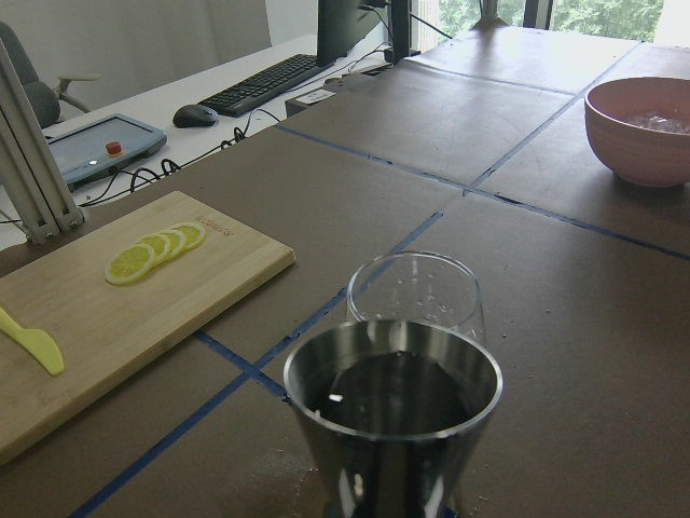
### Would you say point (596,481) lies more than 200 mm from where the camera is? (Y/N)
Y

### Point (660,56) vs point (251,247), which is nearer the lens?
point (251,247)

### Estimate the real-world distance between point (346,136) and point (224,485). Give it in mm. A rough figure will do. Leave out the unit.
610

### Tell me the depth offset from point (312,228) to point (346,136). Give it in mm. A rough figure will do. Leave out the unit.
208

